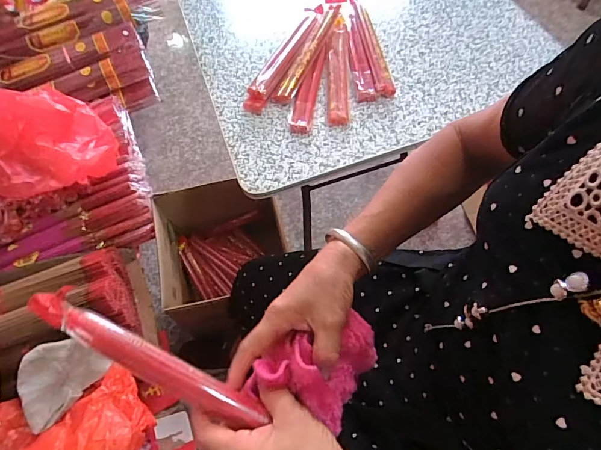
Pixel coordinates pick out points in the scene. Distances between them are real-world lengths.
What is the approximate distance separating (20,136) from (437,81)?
94.6 centimetres

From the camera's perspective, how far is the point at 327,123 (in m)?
0.69

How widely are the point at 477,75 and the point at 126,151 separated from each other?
3.081ft

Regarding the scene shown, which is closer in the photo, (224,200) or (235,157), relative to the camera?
(235,157)

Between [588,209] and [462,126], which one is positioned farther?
[462,126]

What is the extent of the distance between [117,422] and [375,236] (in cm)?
62.5

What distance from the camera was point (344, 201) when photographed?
1.37 m

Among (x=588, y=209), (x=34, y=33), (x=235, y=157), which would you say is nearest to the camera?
(x=588, y=209)

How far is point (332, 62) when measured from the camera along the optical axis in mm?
750

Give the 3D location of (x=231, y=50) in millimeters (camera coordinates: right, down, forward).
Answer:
(-146, -368, 818)

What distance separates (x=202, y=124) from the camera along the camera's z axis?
154.2cm

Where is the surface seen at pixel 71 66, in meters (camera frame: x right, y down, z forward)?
(-0.771, -0.536, 1.307)

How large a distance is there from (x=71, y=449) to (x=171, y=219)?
1.845 ft

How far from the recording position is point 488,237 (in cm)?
27.7

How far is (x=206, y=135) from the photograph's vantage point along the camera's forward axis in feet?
5.00

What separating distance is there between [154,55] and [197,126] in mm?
427

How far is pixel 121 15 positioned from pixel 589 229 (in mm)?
1594

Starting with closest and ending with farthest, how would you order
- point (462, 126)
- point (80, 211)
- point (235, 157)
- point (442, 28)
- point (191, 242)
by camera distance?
1. point (462, 126)
2. point (235, 157)
3. point (442, 28)
4. point (80, 211)
5. point (191, 242)

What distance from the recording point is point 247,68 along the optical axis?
79.1 cm

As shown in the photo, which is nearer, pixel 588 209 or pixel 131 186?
pixel 588 209

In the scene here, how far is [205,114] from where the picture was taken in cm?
157.1

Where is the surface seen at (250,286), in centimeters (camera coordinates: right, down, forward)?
(-8.8, 10.9, 68.3)

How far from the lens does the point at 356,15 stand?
804mm
